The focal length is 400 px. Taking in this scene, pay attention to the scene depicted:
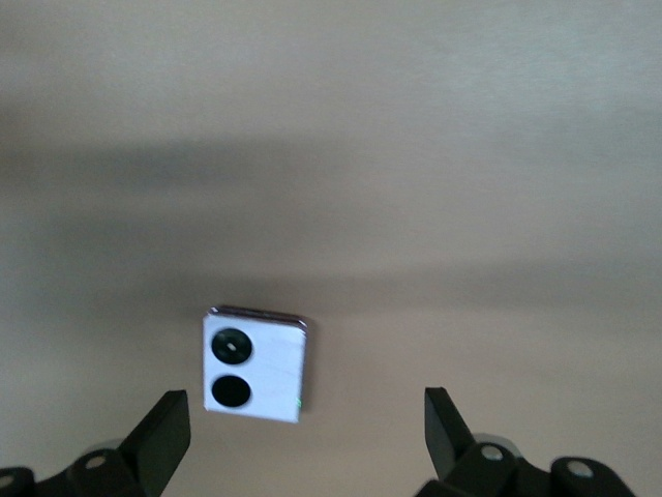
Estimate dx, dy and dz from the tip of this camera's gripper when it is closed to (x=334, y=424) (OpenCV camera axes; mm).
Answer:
(12, 81, 160)

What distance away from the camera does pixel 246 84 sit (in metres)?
0.249

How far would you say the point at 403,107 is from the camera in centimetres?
24.4

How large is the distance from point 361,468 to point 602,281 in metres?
0.236

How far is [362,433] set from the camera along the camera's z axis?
32.3 centimetres

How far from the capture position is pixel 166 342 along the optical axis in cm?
31.4

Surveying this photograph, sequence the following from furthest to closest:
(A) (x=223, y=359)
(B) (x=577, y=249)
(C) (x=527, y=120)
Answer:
(A) (x=223, y=359), (B) (x=577, y=249), (C) (x=527, y=120)

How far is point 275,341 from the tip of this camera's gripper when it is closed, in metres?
0.122

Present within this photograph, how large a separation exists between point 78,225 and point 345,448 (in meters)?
0.272

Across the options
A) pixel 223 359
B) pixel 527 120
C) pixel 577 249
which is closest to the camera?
pixel 527 120

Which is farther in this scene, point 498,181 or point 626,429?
point 626,429

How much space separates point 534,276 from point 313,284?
0.495 feet

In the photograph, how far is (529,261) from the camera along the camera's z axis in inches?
10.47

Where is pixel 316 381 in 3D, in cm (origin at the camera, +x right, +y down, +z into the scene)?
(-1.4, 10.2, 31.2)

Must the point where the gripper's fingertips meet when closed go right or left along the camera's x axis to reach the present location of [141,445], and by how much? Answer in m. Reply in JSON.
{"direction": "left", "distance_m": 0.044}

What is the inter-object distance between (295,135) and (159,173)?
9.8 cm

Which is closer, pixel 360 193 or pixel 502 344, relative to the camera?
pixel 360 193

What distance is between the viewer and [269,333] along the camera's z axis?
0.920 feet

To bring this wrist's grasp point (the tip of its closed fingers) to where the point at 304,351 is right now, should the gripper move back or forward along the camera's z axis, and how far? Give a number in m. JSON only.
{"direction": "forward", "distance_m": 0.121}

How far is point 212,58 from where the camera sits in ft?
0.808

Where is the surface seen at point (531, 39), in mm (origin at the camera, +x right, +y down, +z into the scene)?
(112, -119, 225)

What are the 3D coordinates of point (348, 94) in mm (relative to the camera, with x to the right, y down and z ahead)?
(9, -95, 245)

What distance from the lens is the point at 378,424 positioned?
1.046 feet

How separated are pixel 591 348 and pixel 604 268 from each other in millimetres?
60

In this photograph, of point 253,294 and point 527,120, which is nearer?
point 527,120

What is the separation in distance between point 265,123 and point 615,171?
0.719ft

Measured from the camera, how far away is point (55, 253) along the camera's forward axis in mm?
300
